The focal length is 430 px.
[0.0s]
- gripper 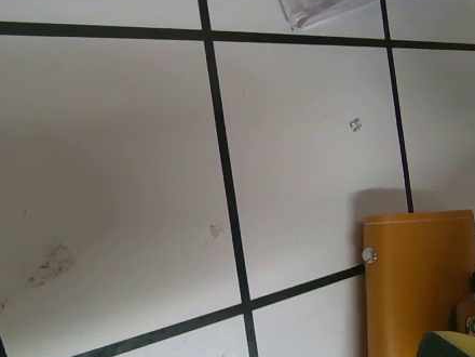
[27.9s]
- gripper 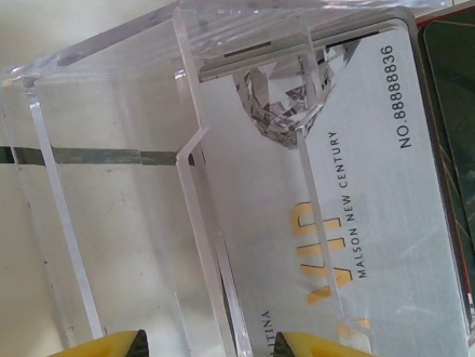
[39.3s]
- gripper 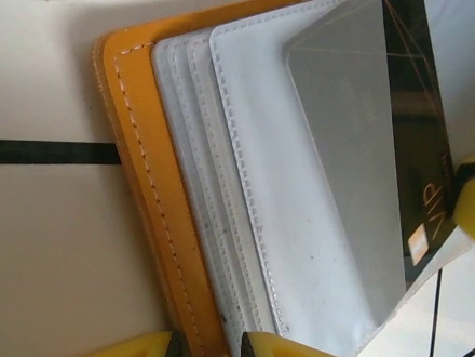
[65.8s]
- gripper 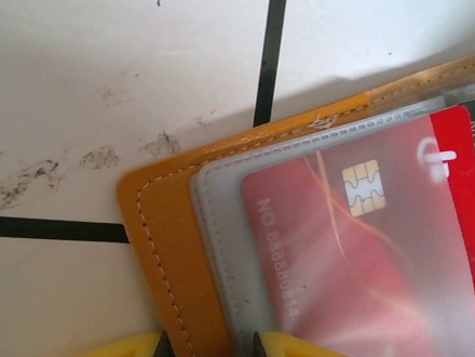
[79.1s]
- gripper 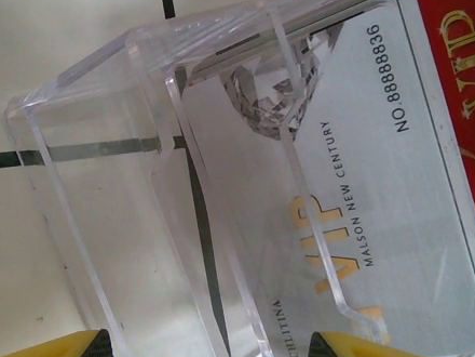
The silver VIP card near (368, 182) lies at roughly 109 millimetres from the camera.
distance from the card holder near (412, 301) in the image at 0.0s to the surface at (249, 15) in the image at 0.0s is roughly 133 millimetres
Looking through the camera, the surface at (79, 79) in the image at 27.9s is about 111 millimetres away.
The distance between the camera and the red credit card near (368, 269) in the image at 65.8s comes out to 97 millimetres.
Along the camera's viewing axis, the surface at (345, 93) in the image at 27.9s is 107 millimetres out.
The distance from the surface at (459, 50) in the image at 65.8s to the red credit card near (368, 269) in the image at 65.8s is 60 millimetres.
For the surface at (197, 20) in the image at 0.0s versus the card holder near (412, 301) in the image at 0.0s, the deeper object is the card holder near (412, 301) in the image at 0.0s.
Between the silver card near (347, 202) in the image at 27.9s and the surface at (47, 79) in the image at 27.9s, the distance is 81 millimetres.
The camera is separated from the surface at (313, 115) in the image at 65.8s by 93 millimetres.
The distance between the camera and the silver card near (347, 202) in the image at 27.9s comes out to 109 millimetres.
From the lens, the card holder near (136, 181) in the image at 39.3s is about 78 millimetres away.
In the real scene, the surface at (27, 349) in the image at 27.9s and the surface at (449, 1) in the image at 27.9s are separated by 401 millimetres, point to point.
